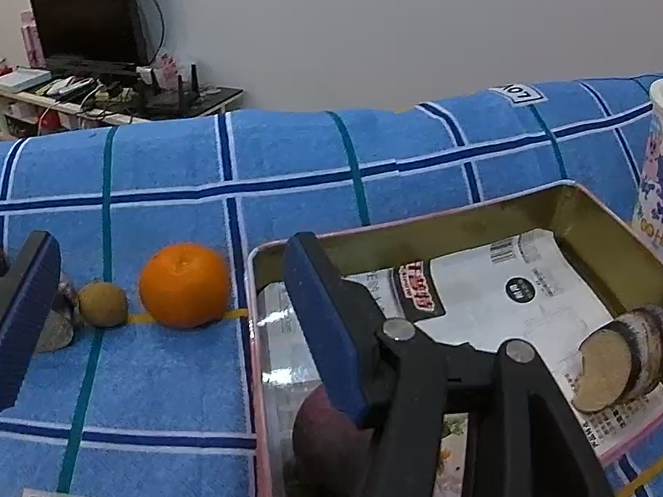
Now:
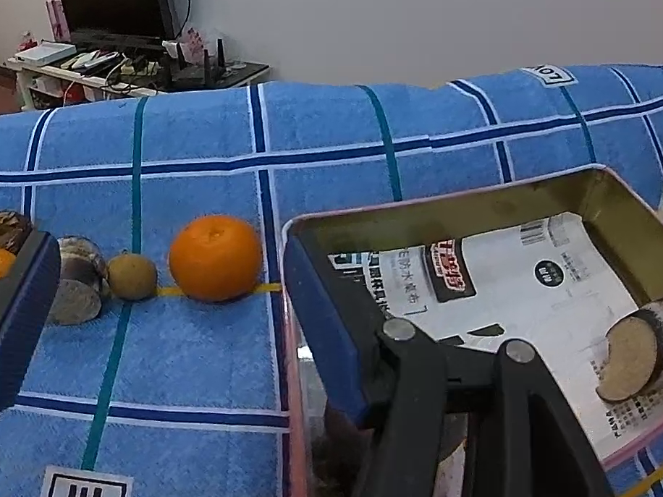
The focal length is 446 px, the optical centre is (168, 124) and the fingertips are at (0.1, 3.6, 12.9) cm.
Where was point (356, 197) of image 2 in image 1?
[323, 223]
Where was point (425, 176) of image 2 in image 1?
[392, 200]
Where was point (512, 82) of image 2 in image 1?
[481, 103]
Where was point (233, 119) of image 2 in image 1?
[201, 147]
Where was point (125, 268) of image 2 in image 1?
[96, 296]
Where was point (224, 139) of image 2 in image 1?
[192, 167]
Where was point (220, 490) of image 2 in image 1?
out of view
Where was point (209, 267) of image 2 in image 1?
[178, 295]
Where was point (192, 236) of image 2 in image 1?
[161, 264]
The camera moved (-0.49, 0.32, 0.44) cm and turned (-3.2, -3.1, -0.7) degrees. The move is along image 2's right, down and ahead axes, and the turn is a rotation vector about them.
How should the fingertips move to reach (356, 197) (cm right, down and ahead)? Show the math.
Same point in image 1: (323, 223)
Lens distortion: too large to triangulate
Estimated depth ≈ 23.8 cm
Right of the camera ≈ 10.8 cm
Down from the camera ≈ 4.2 cm
From the fingertips = (right, down, depth) - fingertips = (10.8, 4.2, 23.8) - (0.1, 3.6, 12.9) = (10.7, 0.6, 10.9) cm
Would closing now pinch that exact spot? no
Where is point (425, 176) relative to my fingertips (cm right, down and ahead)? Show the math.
Same point in image 1: (392, 200)
Lens distortion: too large to triangulate
Estimated depth ≈ 22.9 cm
Right of the camera ≈ 15.1 cm
Down from the camera ≈ 3.0 cm
From the fingertips = (right, down, depth) - fingertips = (15.1, 3.0, 22.9) - (0.1, 3.6, 12.9) = (15.0, -0.6, 10.0) cm
Would closing now pinch that exact spot? no
